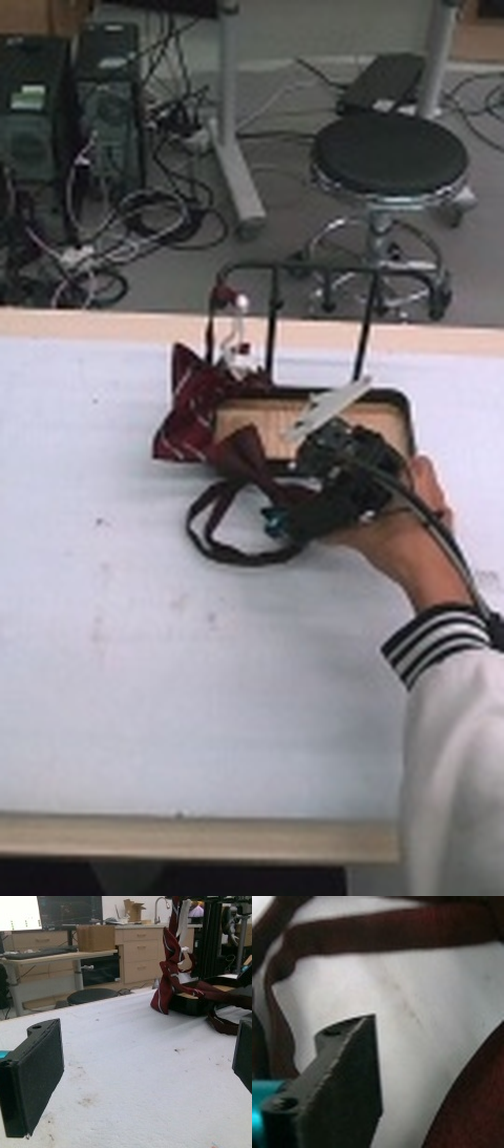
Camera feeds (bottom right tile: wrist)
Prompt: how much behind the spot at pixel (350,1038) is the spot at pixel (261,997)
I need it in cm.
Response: 5.9 centimeters

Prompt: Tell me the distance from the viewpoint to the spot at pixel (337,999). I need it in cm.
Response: 15.3 centimeters

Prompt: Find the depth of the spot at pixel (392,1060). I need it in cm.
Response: 14.4 centimeters

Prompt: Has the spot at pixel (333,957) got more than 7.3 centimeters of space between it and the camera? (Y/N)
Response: Y

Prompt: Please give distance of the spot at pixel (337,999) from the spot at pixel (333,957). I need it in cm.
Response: 1.4 centimeters

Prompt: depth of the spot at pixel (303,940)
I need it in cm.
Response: 15.1 centimeters

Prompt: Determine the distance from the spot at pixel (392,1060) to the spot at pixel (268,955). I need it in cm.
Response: 4.8 centimeters

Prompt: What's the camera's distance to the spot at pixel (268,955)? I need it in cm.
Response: 14.9 centimeters

